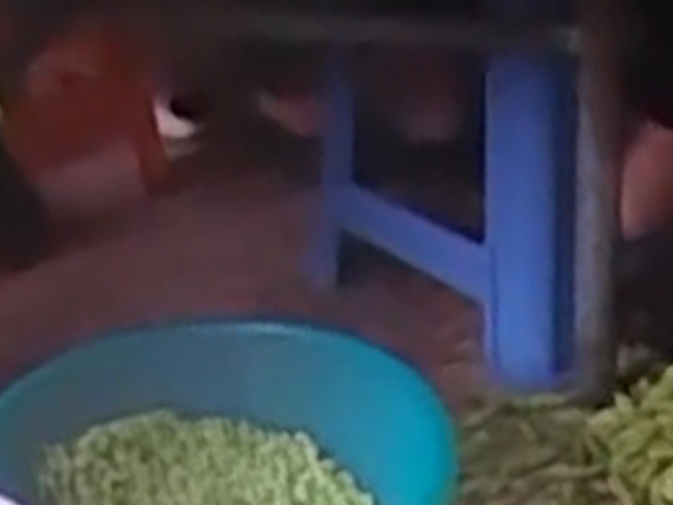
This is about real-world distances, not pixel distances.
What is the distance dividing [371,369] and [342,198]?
0.46 m

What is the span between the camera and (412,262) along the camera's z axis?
2.08 meters

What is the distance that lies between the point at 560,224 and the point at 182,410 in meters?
0.46

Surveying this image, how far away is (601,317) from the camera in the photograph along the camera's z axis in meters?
1.96

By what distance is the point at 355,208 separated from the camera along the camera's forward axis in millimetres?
2140

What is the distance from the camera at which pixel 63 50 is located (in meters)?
2.17

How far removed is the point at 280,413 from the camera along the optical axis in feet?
5.70

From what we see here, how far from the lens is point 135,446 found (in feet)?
5.53

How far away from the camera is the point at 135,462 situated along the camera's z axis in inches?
65.80

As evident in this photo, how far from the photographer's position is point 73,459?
1649 mm

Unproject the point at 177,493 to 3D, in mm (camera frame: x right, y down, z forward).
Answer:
(-139, 211, 1647)

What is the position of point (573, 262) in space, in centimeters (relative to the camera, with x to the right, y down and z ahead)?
(24.0, 1.1, 194.0)

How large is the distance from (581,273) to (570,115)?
0.597 ft

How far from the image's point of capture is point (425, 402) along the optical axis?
167.3 centimetres

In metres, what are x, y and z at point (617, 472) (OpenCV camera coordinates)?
(0.261, 0.205, 1.773)
